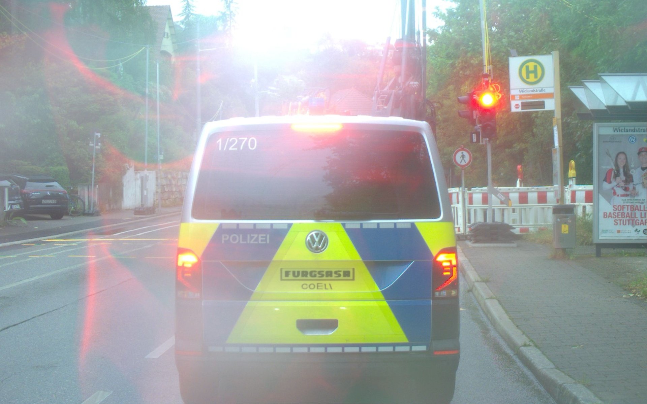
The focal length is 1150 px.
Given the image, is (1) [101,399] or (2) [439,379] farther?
(1) [101,399]

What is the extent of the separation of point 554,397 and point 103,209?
33.7 m

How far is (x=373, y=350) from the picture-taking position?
6.99 metres

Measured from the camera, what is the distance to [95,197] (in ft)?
134

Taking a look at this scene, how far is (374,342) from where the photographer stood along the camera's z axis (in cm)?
698

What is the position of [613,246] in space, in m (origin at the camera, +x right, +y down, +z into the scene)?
(4.81, 0.80, 19.01)

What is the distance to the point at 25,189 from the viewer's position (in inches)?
1380

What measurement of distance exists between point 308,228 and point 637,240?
43.0ft

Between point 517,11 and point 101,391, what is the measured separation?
27605 millimetres

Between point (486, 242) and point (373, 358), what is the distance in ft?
51.0

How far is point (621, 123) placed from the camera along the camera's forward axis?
62.2 feet

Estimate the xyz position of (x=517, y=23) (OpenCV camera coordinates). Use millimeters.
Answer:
(5828, -5178, 34364)

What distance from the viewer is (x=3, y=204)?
3129cm

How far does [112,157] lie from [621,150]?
89.9 feet

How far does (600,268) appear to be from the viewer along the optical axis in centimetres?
1711

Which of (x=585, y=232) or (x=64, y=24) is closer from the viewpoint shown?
(x=585, y=232)

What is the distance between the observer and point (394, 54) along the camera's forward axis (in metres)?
57.4

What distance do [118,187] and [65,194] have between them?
7.61 m

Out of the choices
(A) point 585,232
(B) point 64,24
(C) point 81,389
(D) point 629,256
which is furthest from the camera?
(B) point 64,24

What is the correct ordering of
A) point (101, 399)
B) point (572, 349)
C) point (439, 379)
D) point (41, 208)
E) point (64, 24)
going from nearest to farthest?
point (439, 379) → point (101, 399) → point (572, 349) → point (41, 208) → point (64, 24)

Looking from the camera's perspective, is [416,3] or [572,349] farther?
[416,3]

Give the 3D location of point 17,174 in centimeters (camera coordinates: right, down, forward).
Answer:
(-918, -71, 3484)

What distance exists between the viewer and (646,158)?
62.1ft
